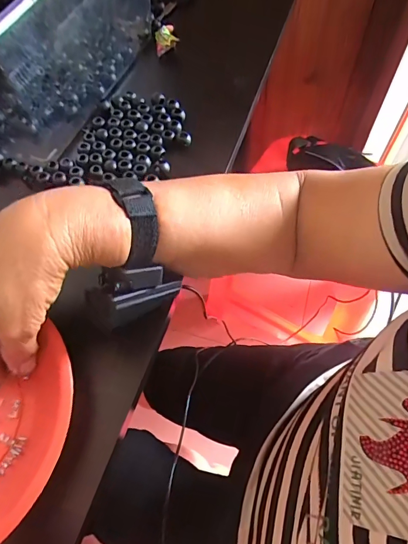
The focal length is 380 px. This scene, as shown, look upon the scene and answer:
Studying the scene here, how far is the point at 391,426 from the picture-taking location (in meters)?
0.188

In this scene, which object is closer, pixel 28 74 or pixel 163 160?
pixel 163 160

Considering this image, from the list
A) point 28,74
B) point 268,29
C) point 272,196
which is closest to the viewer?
point 272,196

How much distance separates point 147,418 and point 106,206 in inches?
25.53

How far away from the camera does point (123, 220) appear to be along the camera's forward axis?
24.7cm

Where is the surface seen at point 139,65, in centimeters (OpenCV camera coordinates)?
(-8.2, -26.4, 48.5)

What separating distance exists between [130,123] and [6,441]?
315 mm

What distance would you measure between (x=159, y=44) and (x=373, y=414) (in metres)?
0.469

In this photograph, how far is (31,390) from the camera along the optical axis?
0.937ft

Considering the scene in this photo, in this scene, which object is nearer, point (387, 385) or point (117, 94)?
point (387, 385)

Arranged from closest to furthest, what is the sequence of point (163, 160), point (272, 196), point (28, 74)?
point (272, 196) < point (163, 160) < point (28, 74)

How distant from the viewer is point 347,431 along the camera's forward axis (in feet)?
0.670

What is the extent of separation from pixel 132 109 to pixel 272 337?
2.366ft

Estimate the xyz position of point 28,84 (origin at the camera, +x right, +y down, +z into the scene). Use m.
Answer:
(-0.197, -0.211, 0.425)

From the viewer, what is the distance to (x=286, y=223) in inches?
11.83

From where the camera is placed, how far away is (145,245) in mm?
260

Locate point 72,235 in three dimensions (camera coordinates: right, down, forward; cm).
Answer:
(-8.0, -2.2, 23.1)

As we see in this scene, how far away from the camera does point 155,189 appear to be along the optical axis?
0.276 meters

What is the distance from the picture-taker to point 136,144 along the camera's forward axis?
1.281 ft

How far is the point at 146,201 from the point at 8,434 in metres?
0.193

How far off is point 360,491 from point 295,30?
937 millimetres

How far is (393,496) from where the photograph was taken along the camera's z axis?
0.570ft

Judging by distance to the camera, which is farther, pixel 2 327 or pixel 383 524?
pixel 2 327
